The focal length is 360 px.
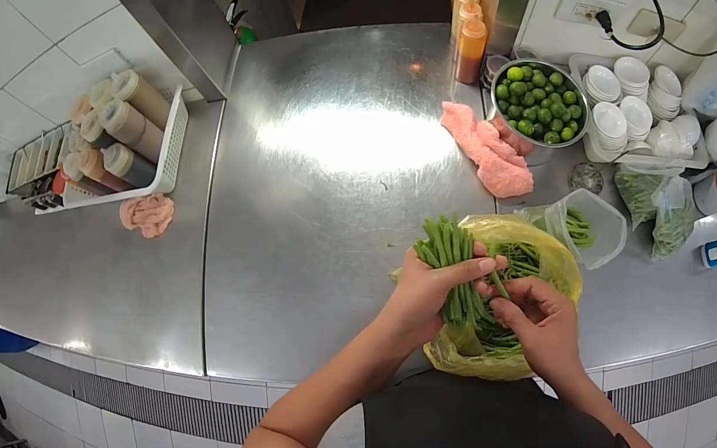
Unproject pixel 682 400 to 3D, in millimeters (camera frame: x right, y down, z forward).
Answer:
(1784, 977, 1193)

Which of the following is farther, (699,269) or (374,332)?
(699,269)

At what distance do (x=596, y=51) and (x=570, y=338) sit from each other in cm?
59.2

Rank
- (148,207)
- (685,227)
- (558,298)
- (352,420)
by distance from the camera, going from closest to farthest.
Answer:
(352,420), (558,298), (685,227), (148,207)

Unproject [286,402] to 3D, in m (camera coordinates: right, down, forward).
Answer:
(-0.089, 0.204, 0.377)

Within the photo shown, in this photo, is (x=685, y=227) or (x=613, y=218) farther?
(x=685, y=227)

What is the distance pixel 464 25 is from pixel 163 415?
214.4 centimetres

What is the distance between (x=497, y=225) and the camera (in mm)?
418

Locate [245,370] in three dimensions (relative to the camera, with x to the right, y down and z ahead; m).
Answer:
(-0.216, 0.264, 0.605)

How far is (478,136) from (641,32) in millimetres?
394

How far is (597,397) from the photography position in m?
0.29

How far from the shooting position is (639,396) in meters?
1.27

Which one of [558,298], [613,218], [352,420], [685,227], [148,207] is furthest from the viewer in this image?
[148,207]

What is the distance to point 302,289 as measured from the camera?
61.5cm

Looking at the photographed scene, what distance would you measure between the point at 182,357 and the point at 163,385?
126.8 cm

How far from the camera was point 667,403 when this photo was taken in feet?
4.04

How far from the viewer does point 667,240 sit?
0.48m

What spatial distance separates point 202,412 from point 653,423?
234.0 cm

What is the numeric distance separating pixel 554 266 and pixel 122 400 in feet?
7.47

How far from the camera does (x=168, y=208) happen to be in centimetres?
68.5

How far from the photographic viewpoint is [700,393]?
3.736 ft

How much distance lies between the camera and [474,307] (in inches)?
14.05

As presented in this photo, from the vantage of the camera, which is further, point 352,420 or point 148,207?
point 148,207
